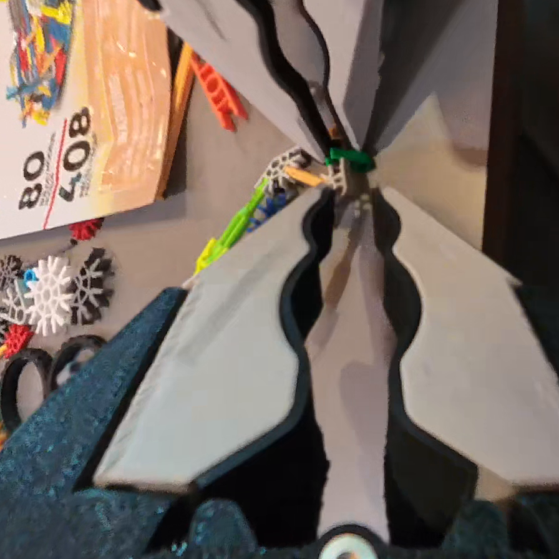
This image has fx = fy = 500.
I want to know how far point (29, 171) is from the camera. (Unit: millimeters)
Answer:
282 millimeters.
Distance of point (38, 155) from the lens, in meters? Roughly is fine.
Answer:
0.28 meters.
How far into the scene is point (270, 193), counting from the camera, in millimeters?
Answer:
173 millimeters.
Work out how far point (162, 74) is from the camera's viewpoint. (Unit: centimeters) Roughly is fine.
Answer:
22 centimeters.
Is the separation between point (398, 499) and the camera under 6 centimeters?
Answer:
No.
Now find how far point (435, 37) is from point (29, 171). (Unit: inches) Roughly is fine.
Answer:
9 inches.
